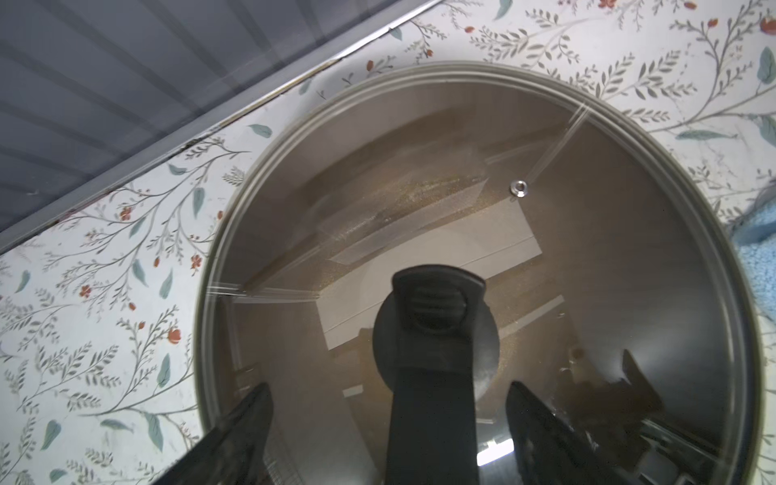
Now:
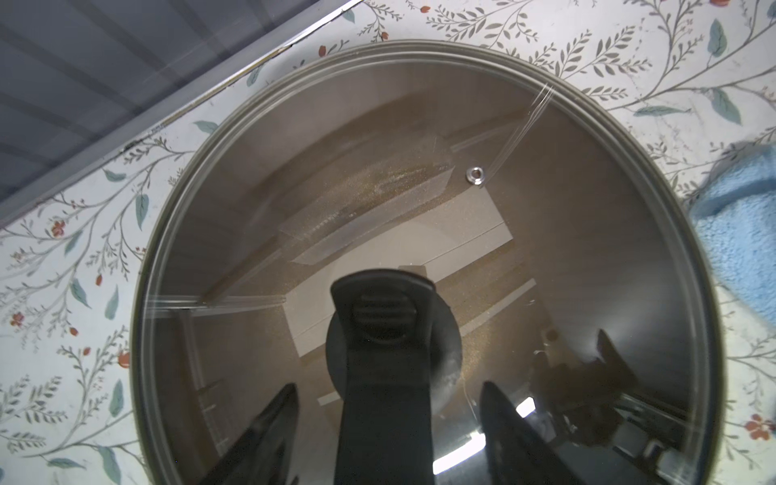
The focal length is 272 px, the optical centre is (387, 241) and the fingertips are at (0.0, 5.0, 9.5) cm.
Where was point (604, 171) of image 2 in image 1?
[643, 191]
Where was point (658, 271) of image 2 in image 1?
[697, 296]
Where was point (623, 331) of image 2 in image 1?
[651, 355]
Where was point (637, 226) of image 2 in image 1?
[675, 249]
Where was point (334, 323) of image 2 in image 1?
[387, 311]
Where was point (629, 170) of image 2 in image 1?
[670, 192]
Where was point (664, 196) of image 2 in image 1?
[706, 220]
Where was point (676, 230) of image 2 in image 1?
[717, 255]
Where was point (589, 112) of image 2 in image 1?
[629, 133]
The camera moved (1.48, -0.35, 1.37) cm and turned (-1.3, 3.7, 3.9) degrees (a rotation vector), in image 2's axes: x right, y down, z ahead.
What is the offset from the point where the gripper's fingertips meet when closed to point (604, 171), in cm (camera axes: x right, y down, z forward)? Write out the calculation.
Same point in image 1: (643, 191)
Lens distortion: small
Without the rotation = (643, 191) rotated by (1.3, -3.7, -3.9) degrees = (609, 172)
Disparity in x = 609 - 604 = 5 px, too small to triangulate
Depth by eye ≈ 13.8 cm
Right of the camera ≈ 11.0 cm
Down from the camera ≈ -3.3 cm
From the fingertips = (right, down, depth) - fingertips = (11.0, -3.3, 13.8) - (0.0, 5.0, 9.5) = (11.0, -8.3, 4.3) cm
Between the fingers? no
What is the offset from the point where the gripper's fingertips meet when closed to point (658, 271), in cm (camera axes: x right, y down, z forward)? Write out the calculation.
Same point in image 1: (697, 296)
Lens distortion: small
Without the rotation = (697, 296) rotated by (1.3, -3.7, -3.9) degrees = (661, 267)
Disparity in y = 267 - 271 = -4 px, too small to triangulate
Depth by eye ≈ 12.9 cm
Right of the camera = (x - centre x) · depth / focal length = (658 - 387) · 12.9 / 272 = 12.9 cm
Down from the camera = (y - centre y) · depth / focal length = (271 - 241) · 12.9 / 272 = 1.4 cm
From the fingertips = (right, down, depth) - fingertips = (12.9, 1.4, 12.9) - (0.0, 5.0, 9.5) = (12.9, -3.6, 3.4) cm
Between the fingers? no
